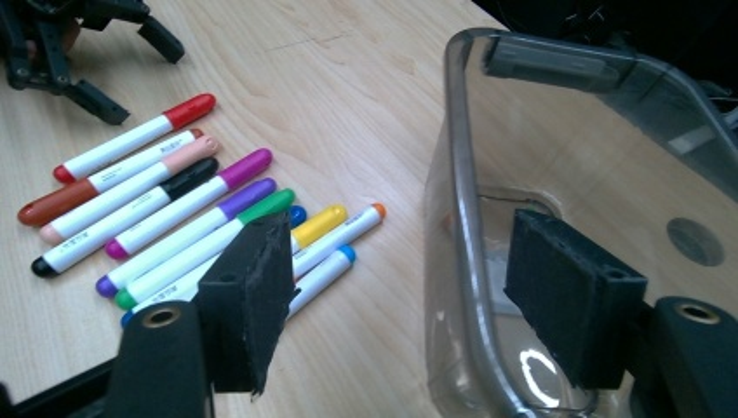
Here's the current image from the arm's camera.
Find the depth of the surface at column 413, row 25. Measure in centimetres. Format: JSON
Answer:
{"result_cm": 47.5}
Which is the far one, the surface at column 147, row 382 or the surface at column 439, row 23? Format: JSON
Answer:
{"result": "surface at column 439, row 23"}
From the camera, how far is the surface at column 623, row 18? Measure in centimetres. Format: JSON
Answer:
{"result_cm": 174.3}
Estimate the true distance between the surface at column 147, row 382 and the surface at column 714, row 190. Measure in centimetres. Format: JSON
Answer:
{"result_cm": 28.1}
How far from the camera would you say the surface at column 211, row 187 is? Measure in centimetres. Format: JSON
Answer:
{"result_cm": 28.2}
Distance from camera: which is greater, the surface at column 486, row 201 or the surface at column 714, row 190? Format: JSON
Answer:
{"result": "surface at column 486, row 201"}
